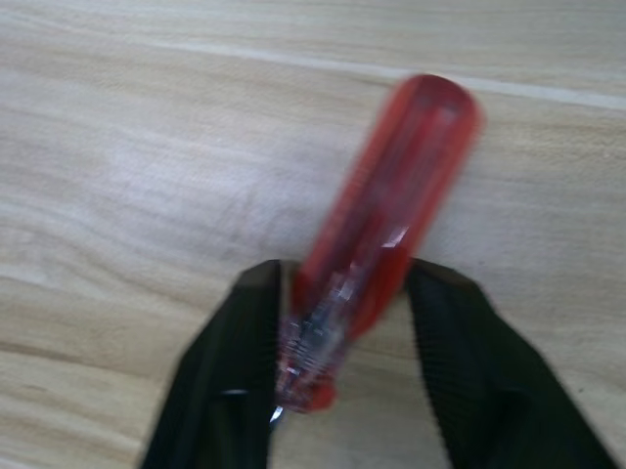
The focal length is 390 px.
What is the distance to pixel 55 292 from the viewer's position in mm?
119

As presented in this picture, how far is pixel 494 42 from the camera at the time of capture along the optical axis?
0.101 meters

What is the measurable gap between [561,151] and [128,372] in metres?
0.136

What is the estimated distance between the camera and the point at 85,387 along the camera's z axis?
0.387ft

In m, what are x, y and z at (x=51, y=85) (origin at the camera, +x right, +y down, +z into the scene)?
(-0.082, -0.047, 0.120)

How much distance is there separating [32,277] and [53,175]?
0.108ft

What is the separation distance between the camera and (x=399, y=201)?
97mm

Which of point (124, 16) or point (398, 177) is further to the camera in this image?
point (124, 16)

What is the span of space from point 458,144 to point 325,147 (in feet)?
0.113

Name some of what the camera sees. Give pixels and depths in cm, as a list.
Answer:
- screwdriver (377, 235): 9.7 cm

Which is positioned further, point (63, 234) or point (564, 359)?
point (63, 234)

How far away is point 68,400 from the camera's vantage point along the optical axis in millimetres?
119

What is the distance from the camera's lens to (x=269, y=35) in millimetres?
110

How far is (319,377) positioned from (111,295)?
6.7 cm

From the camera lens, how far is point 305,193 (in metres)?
0.106

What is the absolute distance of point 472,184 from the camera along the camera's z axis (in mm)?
100

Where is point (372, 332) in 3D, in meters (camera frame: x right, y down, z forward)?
(0.015, 0.025, 0.100)
